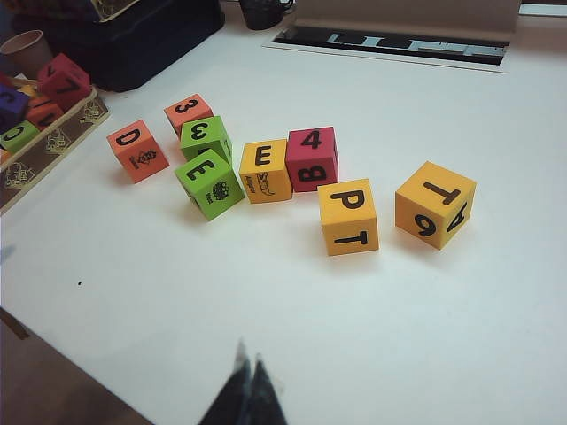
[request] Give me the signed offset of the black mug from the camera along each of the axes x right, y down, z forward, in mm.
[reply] -48, -357, 744
